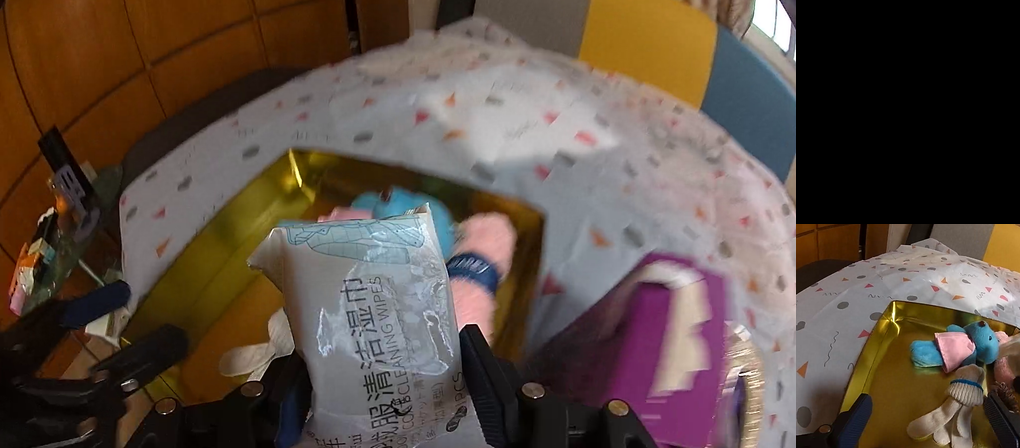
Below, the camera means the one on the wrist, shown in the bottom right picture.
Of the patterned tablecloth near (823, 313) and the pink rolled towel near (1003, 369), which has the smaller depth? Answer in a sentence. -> It's the pink rolled towel.
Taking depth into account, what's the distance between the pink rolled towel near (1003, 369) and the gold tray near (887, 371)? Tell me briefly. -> 7.3 inches or so.
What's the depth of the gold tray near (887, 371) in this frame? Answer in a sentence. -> The gold tray near (887, 371) sits about 9.8 inches away.
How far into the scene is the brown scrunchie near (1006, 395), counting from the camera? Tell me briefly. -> Depth: 7.9 inches.
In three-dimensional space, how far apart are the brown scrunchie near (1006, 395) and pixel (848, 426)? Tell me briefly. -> Estimated: 8.8 inches.
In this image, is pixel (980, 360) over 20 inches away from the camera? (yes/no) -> No
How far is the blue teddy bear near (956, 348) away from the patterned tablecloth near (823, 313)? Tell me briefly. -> approx 12.2 inches
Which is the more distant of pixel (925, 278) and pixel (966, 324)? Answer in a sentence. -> Pixel (925, 278) is deeper.
